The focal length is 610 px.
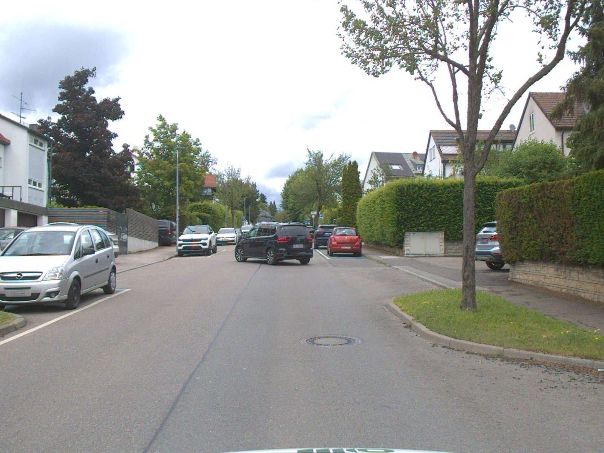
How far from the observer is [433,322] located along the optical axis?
887 centimetres

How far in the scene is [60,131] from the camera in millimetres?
48946

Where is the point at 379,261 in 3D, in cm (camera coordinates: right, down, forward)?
(334, 144, 2608)

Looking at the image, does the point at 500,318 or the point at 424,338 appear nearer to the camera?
the point at 424,338

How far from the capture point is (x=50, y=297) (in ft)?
37.9

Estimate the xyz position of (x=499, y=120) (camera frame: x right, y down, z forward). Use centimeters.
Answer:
(314, -161, 962)

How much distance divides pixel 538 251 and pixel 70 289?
1017 cm

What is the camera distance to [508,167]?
32.5 meters

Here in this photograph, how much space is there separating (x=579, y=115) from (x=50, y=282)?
42.3ft

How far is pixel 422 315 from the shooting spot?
9.50 metres

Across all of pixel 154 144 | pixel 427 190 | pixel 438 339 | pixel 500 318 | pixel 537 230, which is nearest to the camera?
pixel 438 339

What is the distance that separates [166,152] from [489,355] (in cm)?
4992

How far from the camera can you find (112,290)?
14.6m

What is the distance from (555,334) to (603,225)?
3854 millimetres

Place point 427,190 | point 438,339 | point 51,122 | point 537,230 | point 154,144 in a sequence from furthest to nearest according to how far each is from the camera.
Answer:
point 154,144, point 51,122, point 427,190, point 537,230, point 438,339

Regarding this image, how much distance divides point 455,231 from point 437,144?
38845mm

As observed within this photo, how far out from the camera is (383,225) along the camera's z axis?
33.3 meters

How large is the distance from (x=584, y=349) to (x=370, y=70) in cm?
555

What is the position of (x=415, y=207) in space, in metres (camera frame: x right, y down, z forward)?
(5.72, -0.93, 30.69)

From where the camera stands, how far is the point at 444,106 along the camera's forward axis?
400 inches

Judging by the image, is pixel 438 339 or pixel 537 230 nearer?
pixel 438 339

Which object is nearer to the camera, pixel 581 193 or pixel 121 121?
pixel 581 193

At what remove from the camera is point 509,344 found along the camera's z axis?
7.40 m
